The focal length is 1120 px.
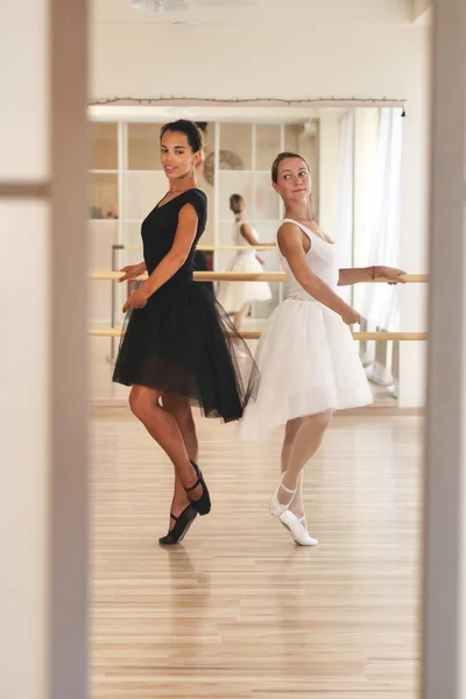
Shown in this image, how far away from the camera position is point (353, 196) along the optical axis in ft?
29.7

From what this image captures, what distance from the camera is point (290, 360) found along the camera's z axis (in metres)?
3.94

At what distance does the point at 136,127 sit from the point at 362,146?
8.82 ft

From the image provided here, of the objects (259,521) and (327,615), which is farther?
(259,521)

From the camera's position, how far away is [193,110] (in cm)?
845

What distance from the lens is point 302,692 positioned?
8.43 ft

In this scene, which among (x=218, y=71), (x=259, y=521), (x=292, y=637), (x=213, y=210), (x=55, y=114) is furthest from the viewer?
(x=213, y=210)

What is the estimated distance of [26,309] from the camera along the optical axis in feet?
5.54

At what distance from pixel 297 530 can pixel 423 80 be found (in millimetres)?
4007

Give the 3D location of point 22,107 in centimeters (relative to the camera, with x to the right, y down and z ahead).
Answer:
(-31, -36, 167)

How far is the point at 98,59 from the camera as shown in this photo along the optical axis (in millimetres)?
6863

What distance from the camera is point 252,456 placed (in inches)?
233

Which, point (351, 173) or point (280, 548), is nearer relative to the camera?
point (280, 548)

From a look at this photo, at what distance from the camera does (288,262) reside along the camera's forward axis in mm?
3939

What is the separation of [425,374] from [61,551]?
2.13 feet

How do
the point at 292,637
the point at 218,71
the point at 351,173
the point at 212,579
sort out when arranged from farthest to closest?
1. the point at 351,173
2. the point at 218,71
3. the point at 212,579
4. the point at 292,637

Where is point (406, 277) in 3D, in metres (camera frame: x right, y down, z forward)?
(0.71, -0.29, 4.57)

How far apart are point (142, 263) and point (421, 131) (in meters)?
3.41

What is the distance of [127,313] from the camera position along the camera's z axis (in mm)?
4062

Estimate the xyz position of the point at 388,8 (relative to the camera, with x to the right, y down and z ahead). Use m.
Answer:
(0.94, -2.07, 6.77)

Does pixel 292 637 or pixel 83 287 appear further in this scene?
pixel 292 637

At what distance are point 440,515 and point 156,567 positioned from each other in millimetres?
1966

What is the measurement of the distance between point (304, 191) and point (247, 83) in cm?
309
